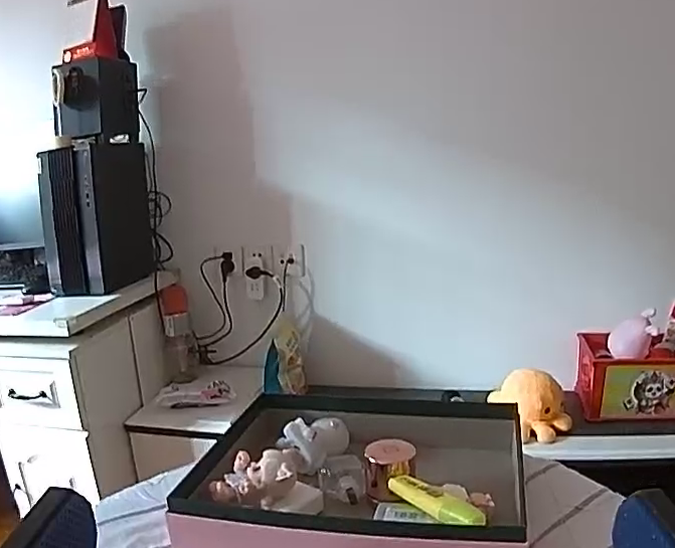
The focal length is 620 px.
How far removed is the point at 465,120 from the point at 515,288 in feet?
1.457

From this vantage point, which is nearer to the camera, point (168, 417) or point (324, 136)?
point (168, 417)

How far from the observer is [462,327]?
1.583 m

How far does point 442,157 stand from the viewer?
5.018ft

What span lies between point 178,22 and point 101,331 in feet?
2.894

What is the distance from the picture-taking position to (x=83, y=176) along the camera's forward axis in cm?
135.9

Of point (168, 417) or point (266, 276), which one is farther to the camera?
point (266, 276)

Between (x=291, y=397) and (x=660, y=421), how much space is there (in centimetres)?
105.8

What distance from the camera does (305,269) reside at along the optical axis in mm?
1638

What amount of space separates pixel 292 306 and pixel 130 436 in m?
0.547

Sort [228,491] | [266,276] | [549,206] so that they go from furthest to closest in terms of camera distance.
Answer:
[266,276] → [549,206] → [228,491]

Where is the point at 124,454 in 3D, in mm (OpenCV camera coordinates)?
(-517, 430, 1391)

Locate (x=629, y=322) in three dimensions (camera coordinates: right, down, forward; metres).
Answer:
(0.704, 0.108, 1.382)

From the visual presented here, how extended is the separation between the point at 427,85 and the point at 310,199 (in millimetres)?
420

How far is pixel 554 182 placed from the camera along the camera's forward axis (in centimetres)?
148.3

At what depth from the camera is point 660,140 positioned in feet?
4.630

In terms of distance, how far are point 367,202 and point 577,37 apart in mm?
699

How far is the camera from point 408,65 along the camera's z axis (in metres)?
1.510

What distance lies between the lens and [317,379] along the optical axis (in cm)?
168.1

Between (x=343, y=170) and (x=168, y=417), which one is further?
(x=343, y=170)

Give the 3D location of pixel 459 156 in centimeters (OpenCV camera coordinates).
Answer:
(30.3, -29.7, 152.0)

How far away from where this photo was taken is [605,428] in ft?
4.261

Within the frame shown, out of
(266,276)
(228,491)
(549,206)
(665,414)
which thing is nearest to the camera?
(228,491)
